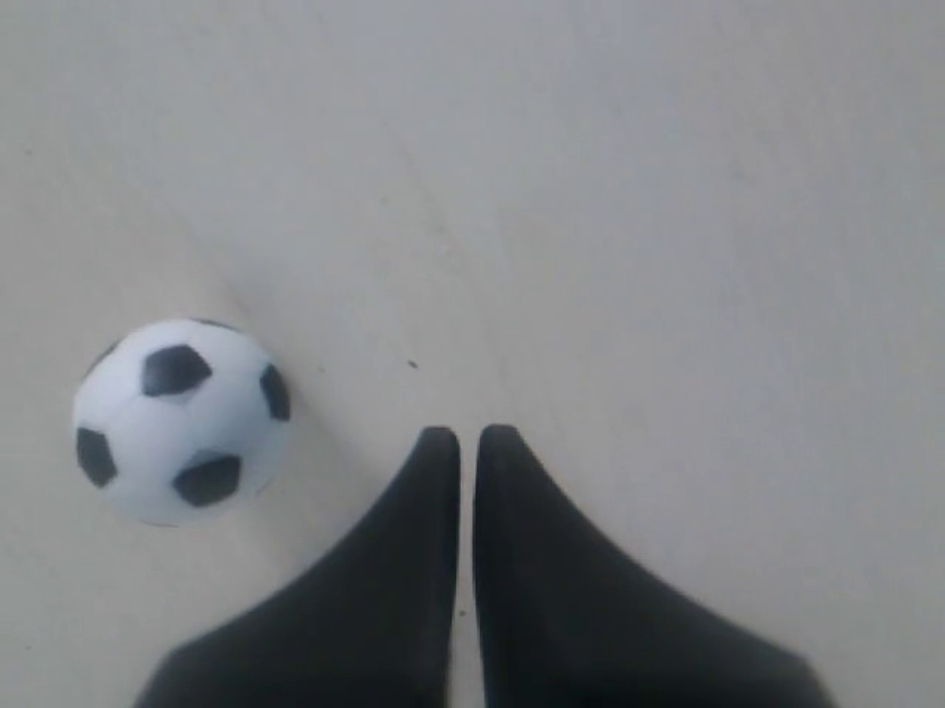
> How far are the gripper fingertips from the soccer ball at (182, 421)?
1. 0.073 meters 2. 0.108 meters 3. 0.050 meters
3
